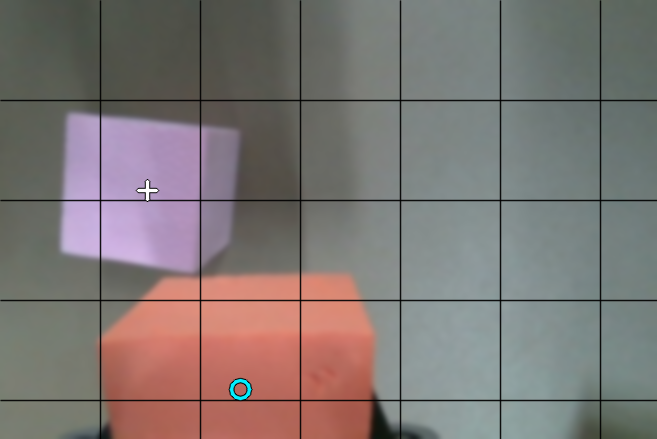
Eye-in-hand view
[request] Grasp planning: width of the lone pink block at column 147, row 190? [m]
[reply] 0.079 metres
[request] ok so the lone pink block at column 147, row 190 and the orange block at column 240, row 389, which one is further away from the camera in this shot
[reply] the lone pink block
